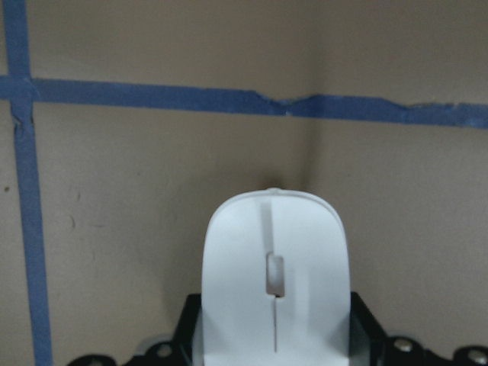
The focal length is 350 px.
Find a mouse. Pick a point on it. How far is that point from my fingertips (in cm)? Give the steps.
Where the fingertips would meet: at (272, 313), depth ≈ 16.0 cm
Mouse: at (277, 287), depth ≈ 13.4 cm
Forward = object depth - fingertip depth = 13.4 - 16.0 = -2.6 cm
Right of the fingertips ≈ 0.0 cm
Down from the fingertips ≈ -1.9 cm
Distance = √(forward² + right² + down²) = √((-2.6)² + 0.0² + (-1.9)²) = 3.2 cm
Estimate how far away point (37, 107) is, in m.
0.16
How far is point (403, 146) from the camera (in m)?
0.15
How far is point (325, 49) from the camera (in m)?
0.15
